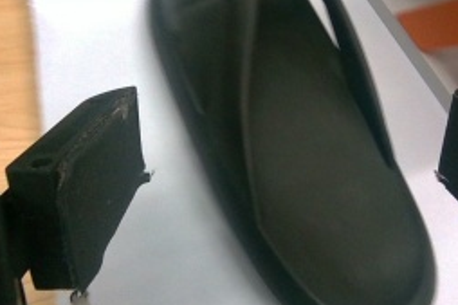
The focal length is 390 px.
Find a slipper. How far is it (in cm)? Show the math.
Location: (276, 92)
Edges: (206, 168), (377, 101)
Span in pixels = sqrt((377 - 206)^2 + (168 - 101)^2) = 184 px
Actual span: about 10.1 cm
Distance = focal length * actual span / span in pixels = 390 * 10.1 / 184 = 21.4 cm
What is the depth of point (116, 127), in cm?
8.5
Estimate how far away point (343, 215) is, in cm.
19.2
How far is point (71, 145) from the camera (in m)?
0.071
